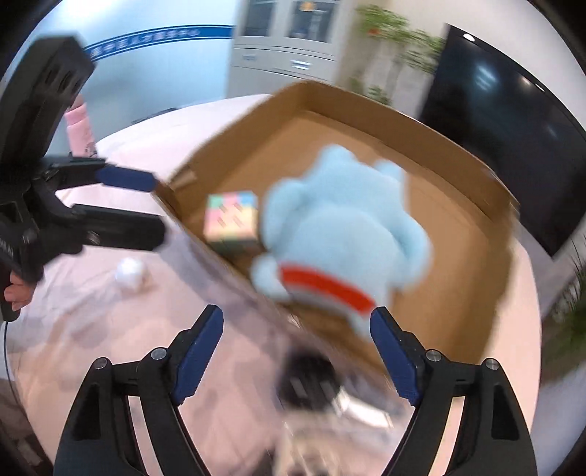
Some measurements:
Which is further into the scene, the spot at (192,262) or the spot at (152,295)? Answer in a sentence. Of the spot at (192,262) and the spot at (152,295), the one farther from the camera is the spot at (192,262).
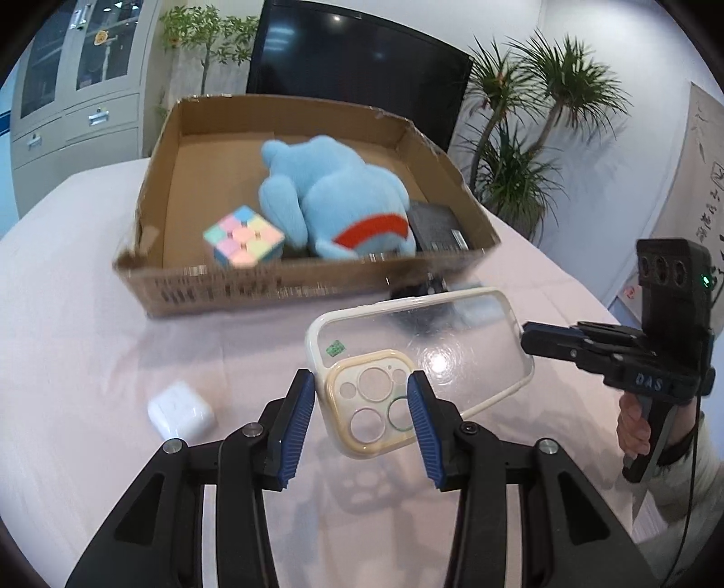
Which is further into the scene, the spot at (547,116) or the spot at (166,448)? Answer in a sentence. Of the spot at (547,116) and the spot at (166,448), the one farther from the camera is the spot at (547,116).
